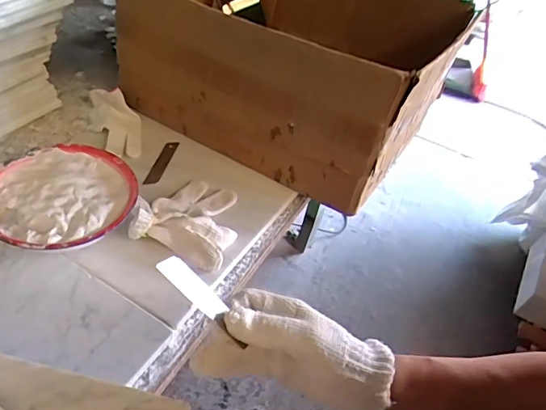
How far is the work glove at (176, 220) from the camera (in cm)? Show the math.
Edges: (128, 234), (237, 234)
Real size ≈ 13.0 cm
Size in pixels = 237 − 128 = 109 px
Focal length ≈ 470 px
Distance from the camera = focal length × real size ÷ size in pixels = 470 × 13.0 ÷ 109 = 56.1 cm
